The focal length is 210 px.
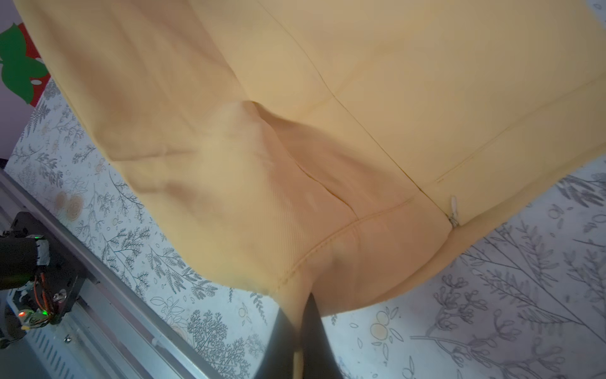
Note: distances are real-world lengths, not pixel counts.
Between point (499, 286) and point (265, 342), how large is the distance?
19.3 centimetres

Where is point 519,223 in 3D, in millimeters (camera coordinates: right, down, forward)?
(162, 25, 155)

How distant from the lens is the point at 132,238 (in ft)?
0.900

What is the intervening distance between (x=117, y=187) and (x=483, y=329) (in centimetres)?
42.8

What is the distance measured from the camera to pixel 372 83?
0.582ft

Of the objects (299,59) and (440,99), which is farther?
(299,59)

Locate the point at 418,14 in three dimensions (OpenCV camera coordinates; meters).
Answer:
(0.097, -0.130, 0.172)

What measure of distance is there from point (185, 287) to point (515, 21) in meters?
0.364

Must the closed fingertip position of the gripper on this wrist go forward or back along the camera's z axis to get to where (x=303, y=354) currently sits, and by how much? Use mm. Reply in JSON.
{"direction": "back", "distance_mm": 28}

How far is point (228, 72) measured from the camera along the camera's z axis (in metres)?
0.217

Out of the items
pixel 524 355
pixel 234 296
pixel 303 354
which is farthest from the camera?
pixel 234 296

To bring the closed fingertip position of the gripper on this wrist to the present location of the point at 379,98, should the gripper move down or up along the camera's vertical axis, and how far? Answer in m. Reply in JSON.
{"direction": "up", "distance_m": 0.117}

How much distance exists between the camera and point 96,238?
0.966 feet

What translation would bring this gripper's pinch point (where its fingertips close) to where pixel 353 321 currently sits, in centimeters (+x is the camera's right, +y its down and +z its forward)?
(4.5, 5.5, 8.2)

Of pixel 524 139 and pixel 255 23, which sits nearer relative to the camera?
pixel 524 139

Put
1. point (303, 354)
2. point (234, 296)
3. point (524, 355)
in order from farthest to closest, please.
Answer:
1. point (234, 296)
2. point (524, 355)
3. point (303, 354)

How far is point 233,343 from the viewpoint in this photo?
206 mm

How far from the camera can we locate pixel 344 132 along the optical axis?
179 millimetres

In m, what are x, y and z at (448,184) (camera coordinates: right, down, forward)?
(0.115, -0.001, 0.164)

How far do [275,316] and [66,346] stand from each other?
0.976 ft

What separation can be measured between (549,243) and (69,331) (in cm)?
51.0

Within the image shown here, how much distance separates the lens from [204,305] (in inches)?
8.81

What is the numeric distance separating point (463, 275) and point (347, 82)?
0.170m

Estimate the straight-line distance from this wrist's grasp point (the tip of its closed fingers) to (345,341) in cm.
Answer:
11.4

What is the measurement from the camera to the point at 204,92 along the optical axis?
0.199 meters

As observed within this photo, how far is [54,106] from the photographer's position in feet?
1.310
